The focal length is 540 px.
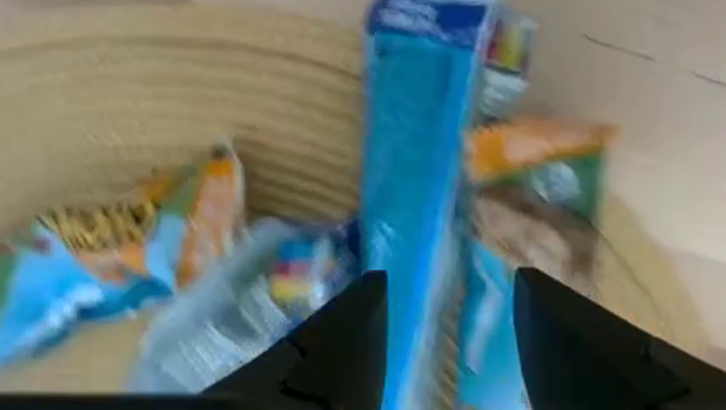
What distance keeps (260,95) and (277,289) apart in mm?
52

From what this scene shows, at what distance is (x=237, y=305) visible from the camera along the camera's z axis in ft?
0.480

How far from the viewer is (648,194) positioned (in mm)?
142

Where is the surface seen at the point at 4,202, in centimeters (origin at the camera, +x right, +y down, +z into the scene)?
(-11.0, -0.1, 17.4)

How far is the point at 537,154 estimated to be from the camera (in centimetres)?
12.2

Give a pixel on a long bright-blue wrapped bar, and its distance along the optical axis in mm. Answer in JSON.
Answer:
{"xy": [415, 182], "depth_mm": 125}

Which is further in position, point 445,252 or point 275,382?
point 445,252

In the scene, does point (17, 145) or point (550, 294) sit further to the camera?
point (17, 145)

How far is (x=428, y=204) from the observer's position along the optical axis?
125mm

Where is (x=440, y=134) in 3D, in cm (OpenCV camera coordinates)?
(1.8, -1.6, 12.1)

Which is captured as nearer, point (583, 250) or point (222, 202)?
point (583, 250)

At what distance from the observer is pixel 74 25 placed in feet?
0.489

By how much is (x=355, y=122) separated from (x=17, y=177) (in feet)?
0.346

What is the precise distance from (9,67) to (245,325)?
0.097m

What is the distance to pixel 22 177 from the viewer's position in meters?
0.169

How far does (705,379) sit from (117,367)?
0.604ft

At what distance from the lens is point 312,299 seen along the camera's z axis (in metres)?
0.141

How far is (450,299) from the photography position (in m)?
0.142
